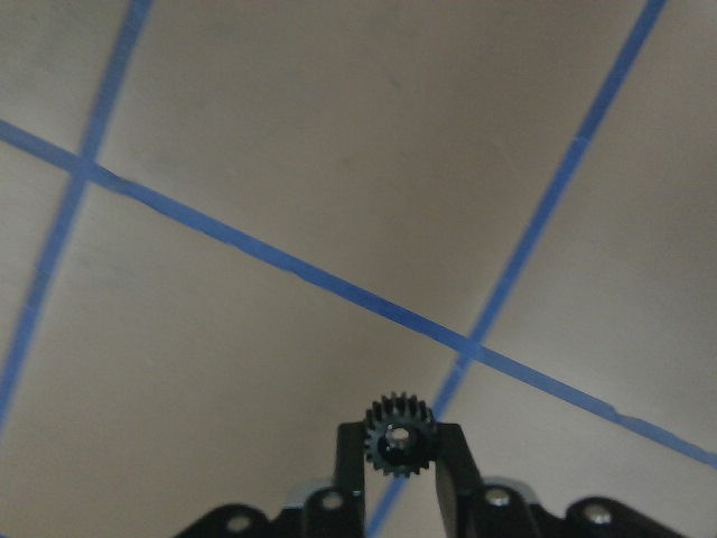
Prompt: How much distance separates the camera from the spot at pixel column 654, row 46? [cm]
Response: About 28.8 cm

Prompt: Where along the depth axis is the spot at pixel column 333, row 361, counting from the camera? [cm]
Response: About 31.6 cm

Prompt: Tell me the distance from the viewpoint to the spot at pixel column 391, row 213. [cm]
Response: About 29.8 cm

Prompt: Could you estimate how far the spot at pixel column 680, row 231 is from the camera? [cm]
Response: About 31.5 cm

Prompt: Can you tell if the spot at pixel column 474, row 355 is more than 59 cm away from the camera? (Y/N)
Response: N

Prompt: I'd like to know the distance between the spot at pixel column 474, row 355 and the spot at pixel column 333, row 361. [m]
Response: About 0.087 m

